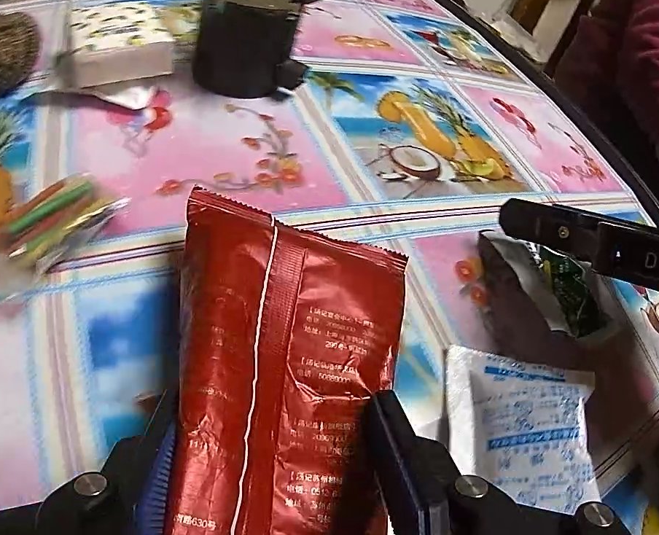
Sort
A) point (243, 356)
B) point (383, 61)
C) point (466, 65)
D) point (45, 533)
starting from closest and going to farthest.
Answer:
1. point (45, 533)
2. point (243, 356)
3. point (383, 61)
4. point (466, 65)

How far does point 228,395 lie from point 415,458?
1.80 inches

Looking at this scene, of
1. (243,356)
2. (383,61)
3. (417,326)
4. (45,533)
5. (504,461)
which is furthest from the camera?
(383,61)

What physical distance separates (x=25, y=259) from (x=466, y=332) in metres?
0.180

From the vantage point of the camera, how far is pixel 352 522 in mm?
96

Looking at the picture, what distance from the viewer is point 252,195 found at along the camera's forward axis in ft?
0.641

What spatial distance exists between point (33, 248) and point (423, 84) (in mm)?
292

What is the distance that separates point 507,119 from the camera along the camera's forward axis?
1.093ft

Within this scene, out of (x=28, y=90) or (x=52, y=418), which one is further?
(x=28, y=90)

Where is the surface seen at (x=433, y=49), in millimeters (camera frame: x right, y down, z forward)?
(102, -206, 382)

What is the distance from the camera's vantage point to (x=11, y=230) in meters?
0.139

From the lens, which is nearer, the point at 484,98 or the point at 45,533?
the point at 45,533

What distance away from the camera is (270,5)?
0.694 feet

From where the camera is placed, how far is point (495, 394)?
158 mm

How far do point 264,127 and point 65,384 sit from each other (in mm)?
163

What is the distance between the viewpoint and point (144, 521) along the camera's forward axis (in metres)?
0.066

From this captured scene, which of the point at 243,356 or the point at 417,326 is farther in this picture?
the point at 417,326

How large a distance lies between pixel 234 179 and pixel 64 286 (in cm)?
9.0

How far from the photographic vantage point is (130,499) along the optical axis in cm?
6.7

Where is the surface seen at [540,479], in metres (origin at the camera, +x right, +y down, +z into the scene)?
(0.073, 0.069, 0.127)

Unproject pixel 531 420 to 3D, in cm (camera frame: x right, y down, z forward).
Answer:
(7.3, 5.3, 14.2)

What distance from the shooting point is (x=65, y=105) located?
201 mm

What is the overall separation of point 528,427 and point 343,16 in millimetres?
377
